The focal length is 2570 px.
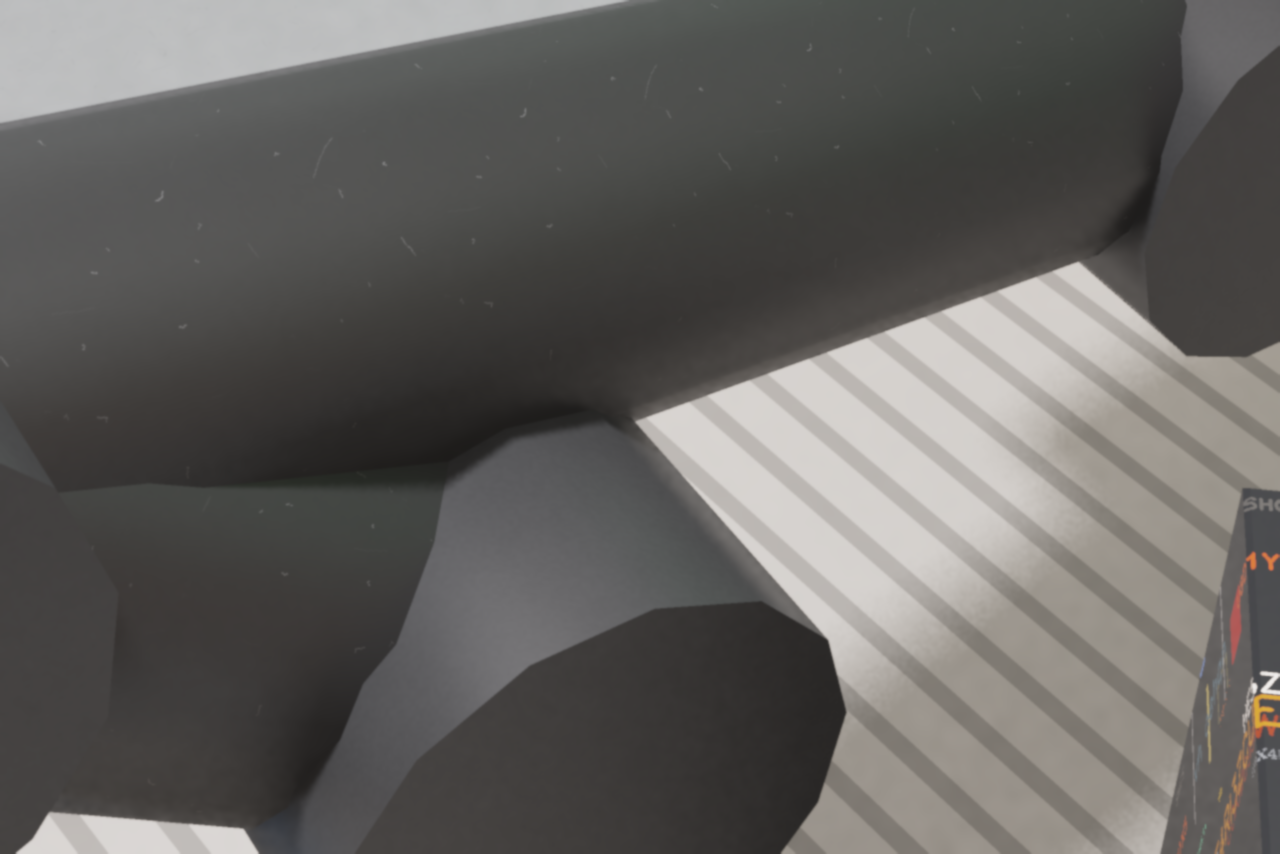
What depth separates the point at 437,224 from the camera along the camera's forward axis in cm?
31.3

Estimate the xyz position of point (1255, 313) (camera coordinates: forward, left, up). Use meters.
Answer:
(0.464, -0.111, 0.020)

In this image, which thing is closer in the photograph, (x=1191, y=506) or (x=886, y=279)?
(x=886, y=279)

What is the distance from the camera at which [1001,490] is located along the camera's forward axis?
642mm

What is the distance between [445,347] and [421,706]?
44mm

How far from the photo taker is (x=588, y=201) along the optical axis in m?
0.33

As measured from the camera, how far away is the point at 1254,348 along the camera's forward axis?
471 millimetres

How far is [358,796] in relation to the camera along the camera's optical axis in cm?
30.7

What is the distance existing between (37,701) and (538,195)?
0.322 feet

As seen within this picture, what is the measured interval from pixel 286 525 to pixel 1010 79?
0.15 meters

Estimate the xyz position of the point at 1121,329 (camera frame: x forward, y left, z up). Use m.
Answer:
(0.687, -0.128, 0.026)

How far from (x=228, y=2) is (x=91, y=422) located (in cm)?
182.5

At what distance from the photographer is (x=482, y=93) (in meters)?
0.33

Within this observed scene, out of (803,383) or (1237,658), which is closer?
(1237,658)

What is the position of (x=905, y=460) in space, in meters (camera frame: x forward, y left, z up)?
(0.650, -0.067, -0.008)

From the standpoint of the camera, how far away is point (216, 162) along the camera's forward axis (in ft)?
0.98

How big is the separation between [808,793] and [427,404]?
8.2 centimetres

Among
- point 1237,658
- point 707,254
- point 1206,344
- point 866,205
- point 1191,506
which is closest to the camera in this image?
point 1237,658

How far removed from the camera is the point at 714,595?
0.32 m

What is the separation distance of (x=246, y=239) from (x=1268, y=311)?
234 millimetres

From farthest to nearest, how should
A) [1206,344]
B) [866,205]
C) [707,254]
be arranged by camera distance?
[1206,344], [866,205], [707,254]

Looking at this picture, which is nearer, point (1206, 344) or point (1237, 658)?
point (1237, 658)

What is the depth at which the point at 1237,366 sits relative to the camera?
676 millimetres
